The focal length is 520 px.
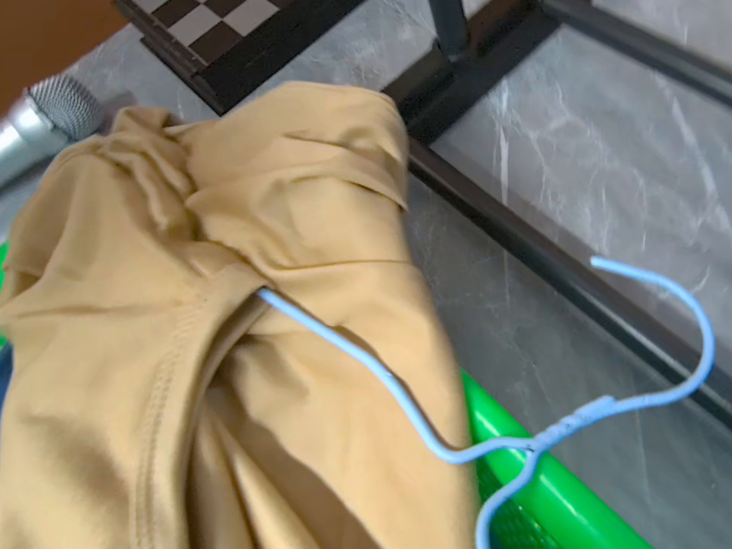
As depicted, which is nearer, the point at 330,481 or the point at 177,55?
the point at 330,481

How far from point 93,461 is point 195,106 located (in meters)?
0.361

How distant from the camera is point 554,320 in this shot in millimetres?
284

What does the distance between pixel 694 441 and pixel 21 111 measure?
1.746 ft

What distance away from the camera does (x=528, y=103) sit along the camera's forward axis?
0.373m

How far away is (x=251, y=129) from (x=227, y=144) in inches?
0.48

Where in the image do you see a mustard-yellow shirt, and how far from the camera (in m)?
(237, 391), 0.211 m

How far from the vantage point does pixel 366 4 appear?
0.492 metres

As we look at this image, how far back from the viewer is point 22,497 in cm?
17.9

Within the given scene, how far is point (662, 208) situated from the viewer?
0.295 meters

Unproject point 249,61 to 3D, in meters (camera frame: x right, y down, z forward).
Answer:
(-0.086, -0.158, 0.463)

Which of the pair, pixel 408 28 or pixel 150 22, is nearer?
pixel 408 28

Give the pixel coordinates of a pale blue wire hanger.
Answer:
(555,429)

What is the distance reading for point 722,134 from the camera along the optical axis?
305mm

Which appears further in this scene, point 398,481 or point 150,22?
point 150,22

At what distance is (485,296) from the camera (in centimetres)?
30.6

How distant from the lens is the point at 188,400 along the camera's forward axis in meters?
0.193

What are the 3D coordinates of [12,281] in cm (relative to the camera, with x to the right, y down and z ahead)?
(-13.8, 0.5, 24.7)

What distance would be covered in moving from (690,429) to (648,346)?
0.048 m
